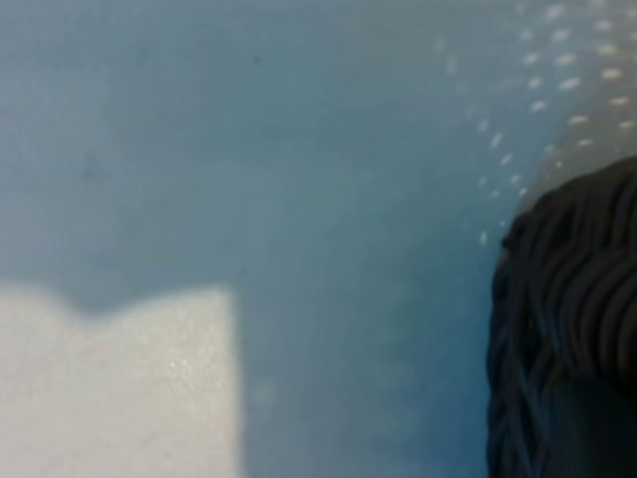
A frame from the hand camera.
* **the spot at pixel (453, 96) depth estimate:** 0.120m.
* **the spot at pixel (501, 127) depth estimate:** 0.127m.
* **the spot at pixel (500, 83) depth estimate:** 0.123m.
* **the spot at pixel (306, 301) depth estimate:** 0.124m.
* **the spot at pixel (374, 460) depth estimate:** 0.145m.
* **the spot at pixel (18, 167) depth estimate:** 0.097m.
